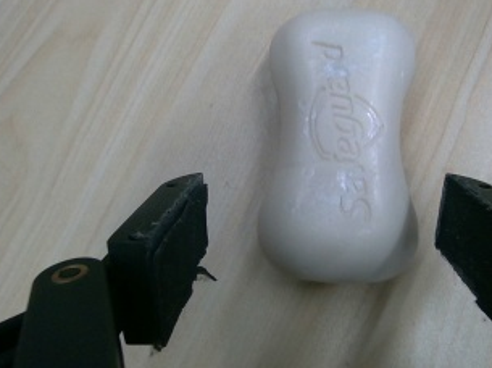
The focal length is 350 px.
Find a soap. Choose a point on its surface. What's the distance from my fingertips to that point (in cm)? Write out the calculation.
Where the fingertips would meet: pixel (321, 197), depth ≈ 11.4 cm
Soap: pixel (339, 138), depth ≈ 10.7 cm
Forward = object depth - fingertip depth = 10.7 - 11.4 = -0.7 cm
Right of the fingertips ≈ 0.5 cm
Down from the fingertips ≈ -1.9 cm
Distance = √(forward² + right² + down²) = √((-0.7)² + 0.5² + (-1.9)²) = 2.1 cm
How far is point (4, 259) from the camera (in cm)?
14.3
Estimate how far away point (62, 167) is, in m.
0.148
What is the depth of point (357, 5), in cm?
14.8
